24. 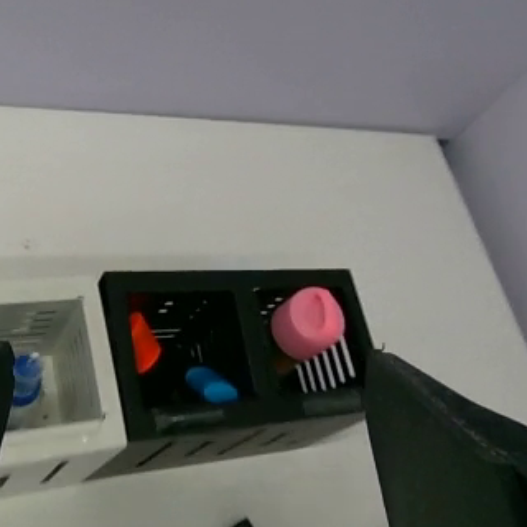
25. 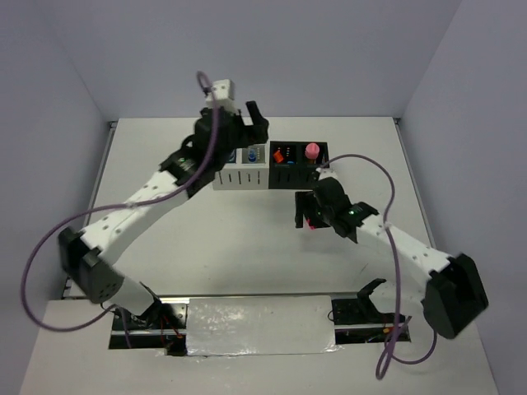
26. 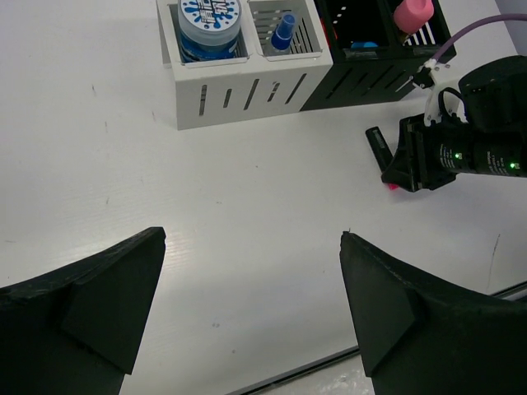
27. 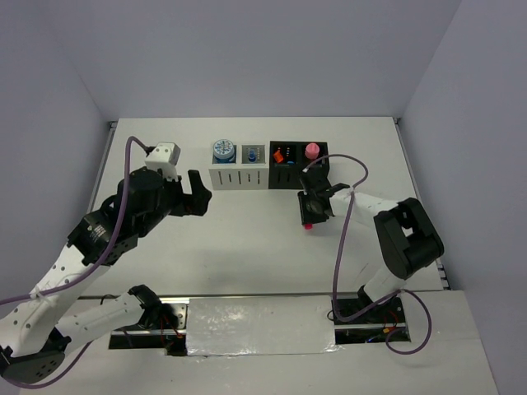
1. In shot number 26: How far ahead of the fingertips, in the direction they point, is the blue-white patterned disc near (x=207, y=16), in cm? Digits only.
25.9
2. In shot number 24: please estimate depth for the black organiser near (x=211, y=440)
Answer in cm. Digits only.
41.3
